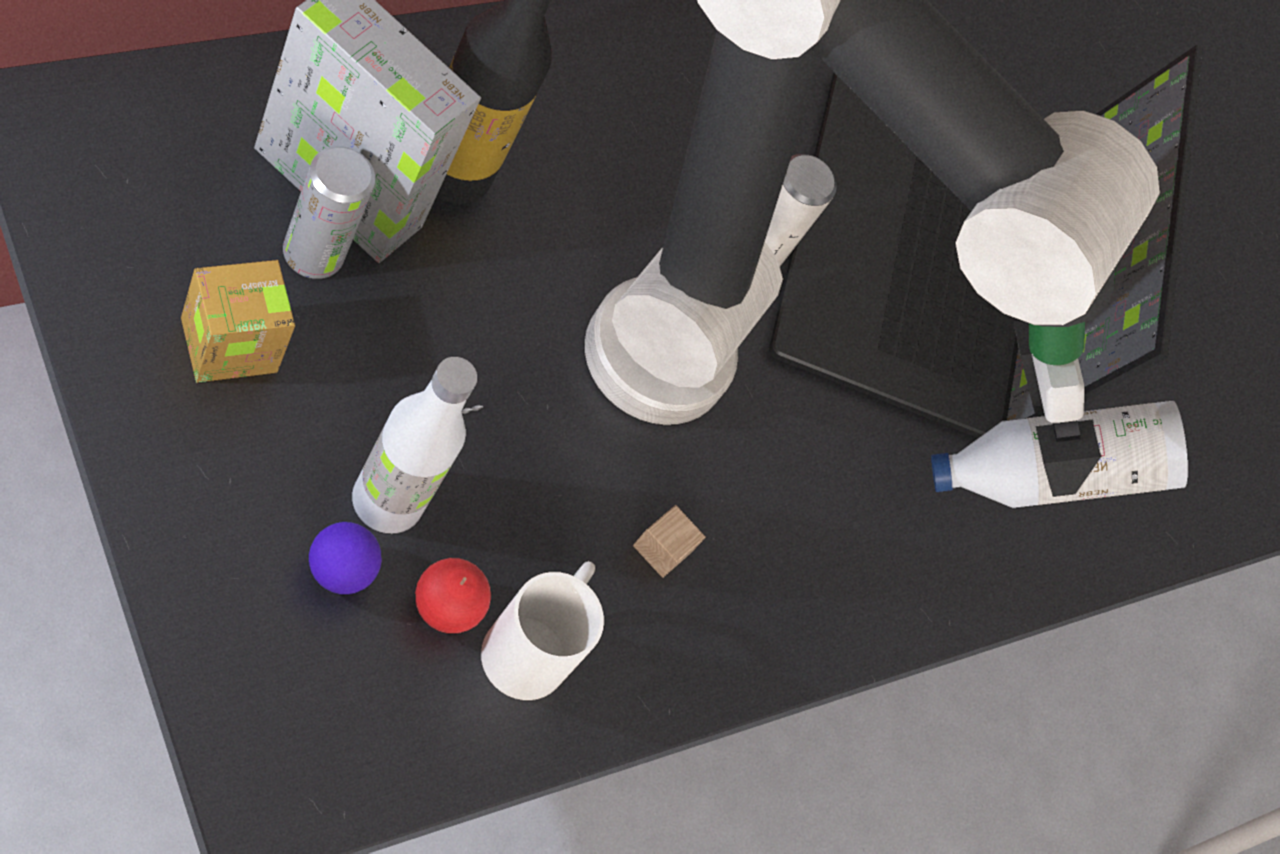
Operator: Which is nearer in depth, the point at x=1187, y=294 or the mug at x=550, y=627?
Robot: the mug at x=550, y=627
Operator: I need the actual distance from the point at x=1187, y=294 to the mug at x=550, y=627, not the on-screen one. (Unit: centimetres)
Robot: about 80 centimeters
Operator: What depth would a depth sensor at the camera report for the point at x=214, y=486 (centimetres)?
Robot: about 163 centimeters
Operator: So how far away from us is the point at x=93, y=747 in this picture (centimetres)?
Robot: about 218 centimeters
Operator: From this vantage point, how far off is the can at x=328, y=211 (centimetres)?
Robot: about 164 centimeters
